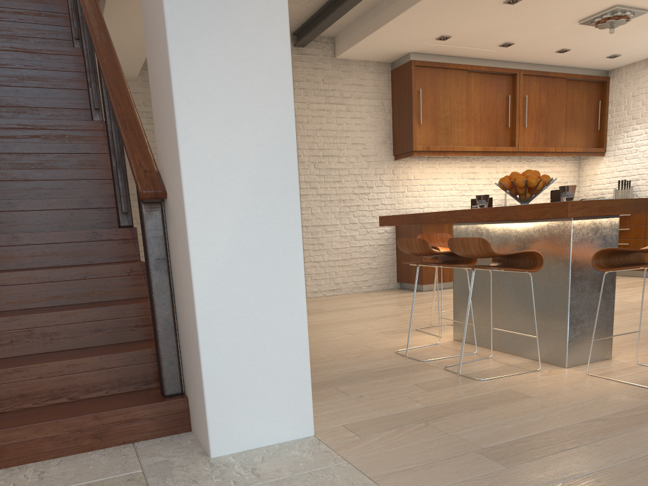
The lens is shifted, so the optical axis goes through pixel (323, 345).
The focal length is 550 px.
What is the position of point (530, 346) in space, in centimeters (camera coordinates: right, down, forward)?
(126, 0, 337)

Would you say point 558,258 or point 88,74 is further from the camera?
point 88,74

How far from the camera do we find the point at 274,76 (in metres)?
2.02

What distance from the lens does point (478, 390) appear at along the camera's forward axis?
2841mm

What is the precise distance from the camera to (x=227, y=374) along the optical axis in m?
2.13

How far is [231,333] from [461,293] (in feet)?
7.37

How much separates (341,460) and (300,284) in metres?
0.71

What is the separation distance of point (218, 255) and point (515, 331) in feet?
7.08

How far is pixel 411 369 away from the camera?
10.8ft

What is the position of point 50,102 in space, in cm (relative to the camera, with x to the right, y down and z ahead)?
(-196, -174, 395)

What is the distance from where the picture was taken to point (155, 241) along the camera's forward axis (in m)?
2.32

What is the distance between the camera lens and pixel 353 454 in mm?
2130

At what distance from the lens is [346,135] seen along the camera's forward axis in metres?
6.76

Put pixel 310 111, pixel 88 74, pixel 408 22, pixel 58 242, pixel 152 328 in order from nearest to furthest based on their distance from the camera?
1. pixel 152 328
2. pixel 58 242
3. pixel 88 74
4. pixel 408 22
5. pixel 310 111

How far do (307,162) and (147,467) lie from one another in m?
5.25

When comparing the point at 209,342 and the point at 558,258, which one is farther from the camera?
the point at 558,258

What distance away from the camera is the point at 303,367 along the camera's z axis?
227 centimetres

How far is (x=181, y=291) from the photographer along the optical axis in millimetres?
2228

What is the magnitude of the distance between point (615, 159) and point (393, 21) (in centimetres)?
429

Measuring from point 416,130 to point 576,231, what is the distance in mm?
4188

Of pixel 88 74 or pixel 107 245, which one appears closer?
pixel 107 245

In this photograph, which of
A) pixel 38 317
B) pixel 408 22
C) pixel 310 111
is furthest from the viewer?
pixel 310 111

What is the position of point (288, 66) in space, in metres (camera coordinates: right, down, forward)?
(-0.13, -1.03, 2.03)
